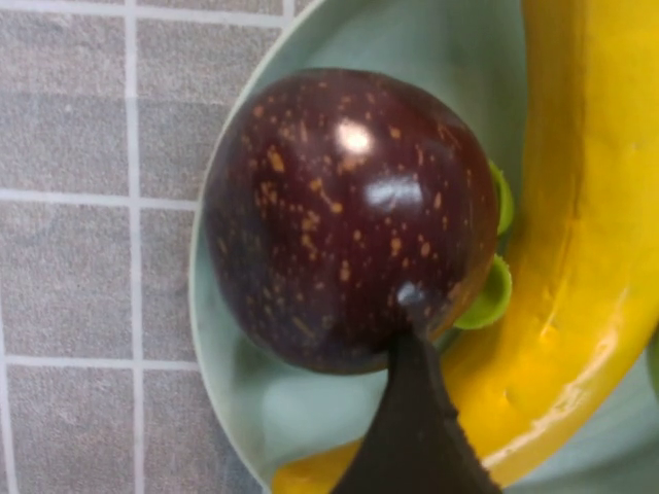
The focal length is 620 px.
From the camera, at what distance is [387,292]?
0.385 feet

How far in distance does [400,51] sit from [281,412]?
0.10 metres

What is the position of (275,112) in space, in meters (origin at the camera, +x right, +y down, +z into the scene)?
(-0.010, -0.028, 0.119)

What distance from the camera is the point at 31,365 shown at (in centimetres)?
18.2

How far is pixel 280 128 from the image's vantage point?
0.12 m

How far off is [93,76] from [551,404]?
0.447 feet

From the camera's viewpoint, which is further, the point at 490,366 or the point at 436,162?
the point at 490,366

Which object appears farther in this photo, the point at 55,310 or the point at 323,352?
the point at 55,310

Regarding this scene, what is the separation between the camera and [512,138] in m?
0.16

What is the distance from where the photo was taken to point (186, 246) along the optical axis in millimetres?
171

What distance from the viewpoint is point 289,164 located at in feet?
0.38

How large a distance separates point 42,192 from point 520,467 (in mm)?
140

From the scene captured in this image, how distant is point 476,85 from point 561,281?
2.09 inches

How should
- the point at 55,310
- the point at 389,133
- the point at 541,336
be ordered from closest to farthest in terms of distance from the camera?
the point at 389,133, the point at 541,336, the point at 55,310

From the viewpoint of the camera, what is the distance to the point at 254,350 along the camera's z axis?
0.17 metres

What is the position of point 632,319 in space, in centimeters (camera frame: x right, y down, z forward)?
(6.6, 1.3, 13.6)

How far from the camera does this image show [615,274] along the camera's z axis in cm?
13.3

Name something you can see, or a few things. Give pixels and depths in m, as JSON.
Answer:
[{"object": "red-purple fruit", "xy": [346, 216], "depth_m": 0.113}, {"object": "banana", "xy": [581, 238], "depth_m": 0.134}]
